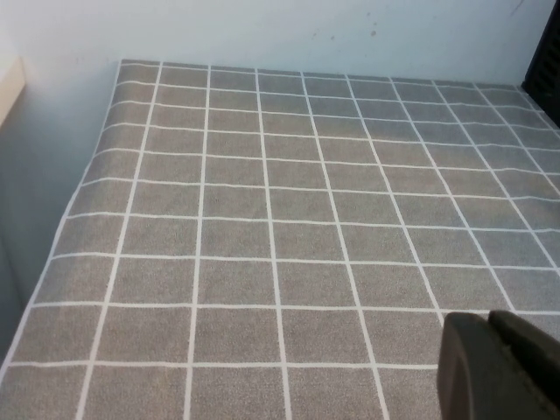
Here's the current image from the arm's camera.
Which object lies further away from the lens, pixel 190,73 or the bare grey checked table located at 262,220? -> pixel 190,73
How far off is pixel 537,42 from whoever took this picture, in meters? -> approx. 0.606 meters
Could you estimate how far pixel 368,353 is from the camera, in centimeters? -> approx. 30.9 centimeters
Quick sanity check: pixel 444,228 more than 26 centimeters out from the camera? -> yes
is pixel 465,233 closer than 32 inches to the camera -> yes
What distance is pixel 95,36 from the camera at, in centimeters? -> approx. 56.0 centimeters
